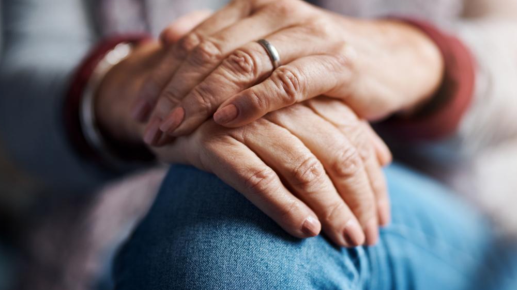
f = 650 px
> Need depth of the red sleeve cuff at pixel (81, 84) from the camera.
39.5 cm
